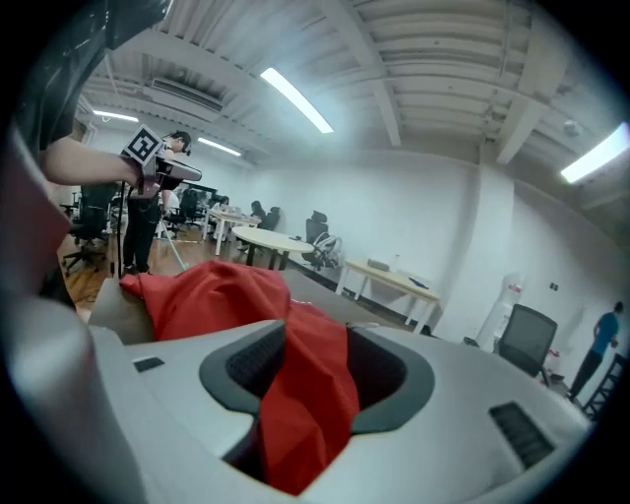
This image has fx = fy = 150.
Distance of the surface at (401, 309) from the lens (metres)?

about 2.05 m

What's the as-the-crow-flies distance from the surface at (283, 181) to the surface at (419, 133) (metres)?

about 3.16 m

So how far away from us is the surface at (365, 162) in this picture (metres)?

about 2.41 m

